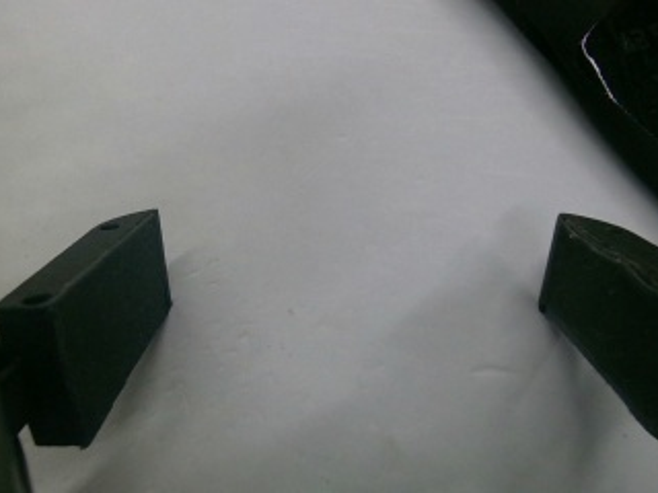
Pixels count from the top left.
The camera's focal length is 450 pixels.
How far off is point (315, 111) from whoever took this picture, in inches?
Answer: 4.9 inches
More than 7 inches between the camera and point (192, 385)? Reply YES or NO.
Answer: NO
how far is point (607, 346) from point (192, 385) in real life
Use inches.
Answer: 3.1 inches
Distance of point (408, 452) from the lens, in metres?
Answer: 0.088 metres
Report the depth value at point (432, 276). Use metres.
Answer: 0.104 metres
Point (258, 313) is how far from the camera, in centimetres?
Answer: 9.9 centimetres
